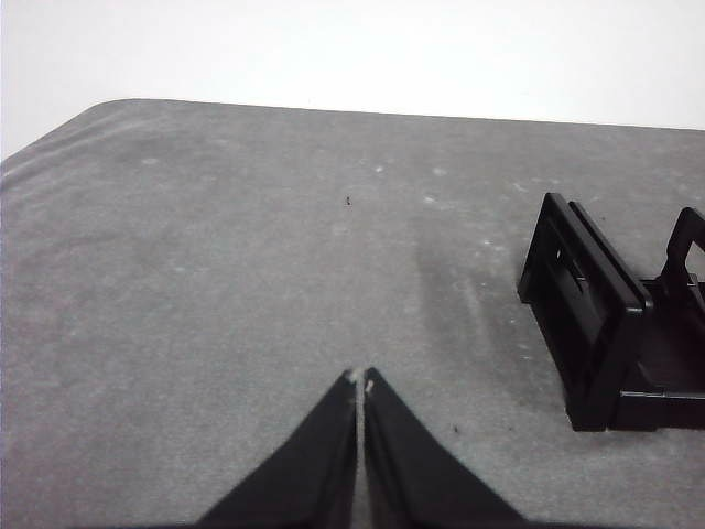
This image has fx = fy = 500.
How far back from the lens is point column 422, row 148?

599 mm.

Estimate the real-world distance between point column 654, row 511 and point column 286, row 236.

301 mm.

Is point column 54, row 431 more in the foreground than point column 449, row 53? Yes or no?

Yes.

distance from camera to point column 286, row 236?

412 mm.

